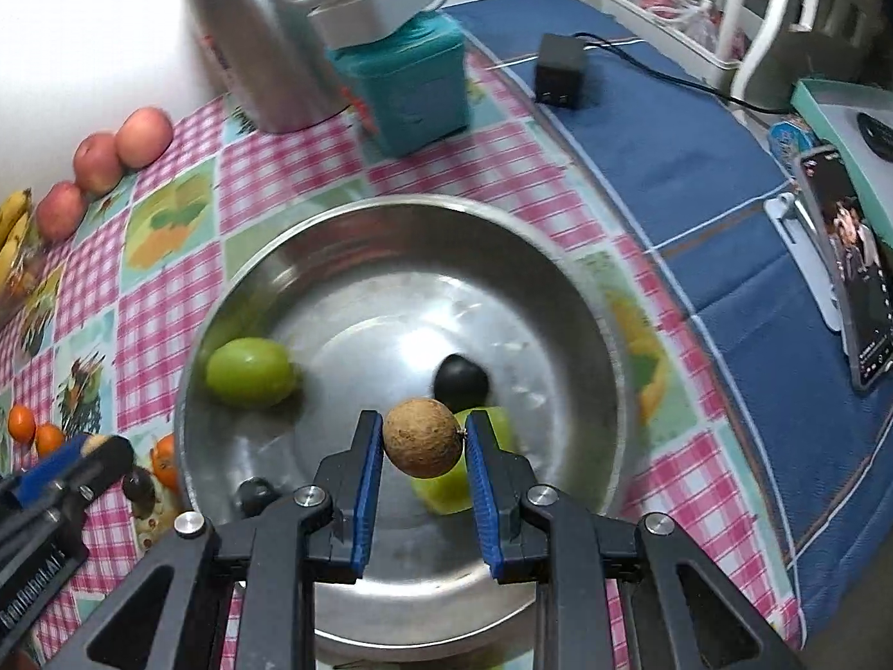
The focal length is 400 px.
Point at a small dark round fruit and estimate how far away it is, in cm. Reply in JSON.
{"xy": [461, 379], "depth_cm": 17.9}
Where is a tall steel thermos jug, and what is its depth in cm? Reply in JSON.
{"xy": [254, 21], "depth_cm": 21.4}
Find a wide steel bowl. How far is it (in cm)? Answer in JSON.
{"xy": [576, 291], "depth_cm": 17.7}
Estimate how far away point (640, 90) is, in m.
0.266
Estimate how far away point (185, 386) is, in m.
0.194
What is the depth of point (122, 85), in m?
0.308
